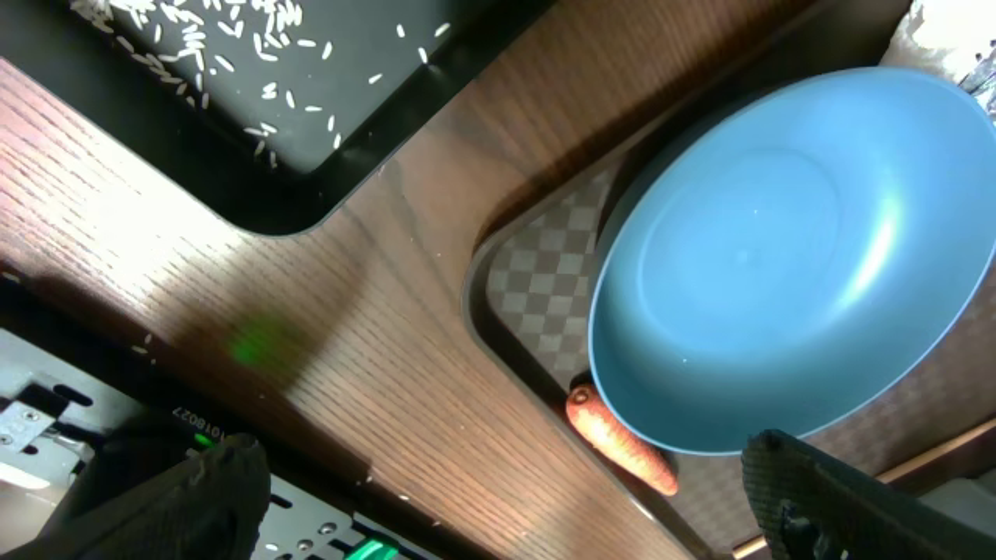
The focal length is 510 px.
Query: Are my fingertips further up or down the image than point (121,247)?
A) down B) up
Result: A
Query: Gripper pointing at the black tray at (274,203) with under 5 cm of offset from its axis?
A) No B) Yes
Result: A
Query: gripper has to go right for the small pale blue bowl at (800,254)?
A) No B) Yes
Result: B
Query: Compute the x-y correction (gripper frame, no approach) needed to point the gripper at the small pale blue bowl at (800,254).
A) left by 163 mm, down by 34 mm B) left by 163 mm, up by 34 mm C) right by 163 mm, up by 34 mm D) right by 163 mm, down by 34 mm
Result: D
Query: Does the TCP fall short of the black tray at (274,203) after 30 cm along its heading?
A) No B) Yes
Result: A
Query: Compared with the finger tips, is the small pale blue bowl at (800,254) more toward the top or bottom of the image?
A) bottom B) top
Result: B
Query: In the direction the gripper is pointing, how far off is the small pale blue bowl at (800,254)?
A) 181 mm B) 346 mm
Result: A
